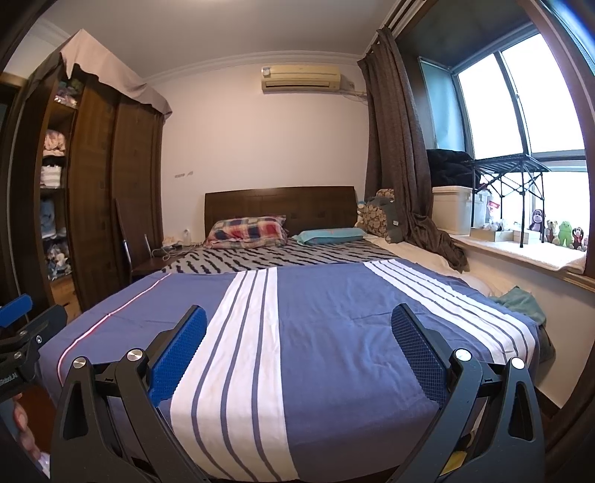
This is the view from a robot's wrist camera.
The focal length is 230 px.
How far is the blue striped cover at <334, 334> from me, looking through this camera?
Answer: 510 mm
Need the farther of the spot at pixel <219, 275> and the spot at pixel <448, 77> from the camera.
Answer: the spot at pixel <448, 77>
Looking at this photo, would you say the spot at pixel <203, 380> is nearer to the camera than the headboard at <279, 202>? Write 1 for yes and 0 for no.
Answer: 1
Measure the straight-line distance from the spot at pixel <310, 400> to the blue striped cover at <334, 334>.
Answer: 210 mm
The spot at pixel <275, 270> — depth?
Answer: 1110 mm
Quick one: depth of the spot at pixel <310, 400>?
Answer: 315 mm
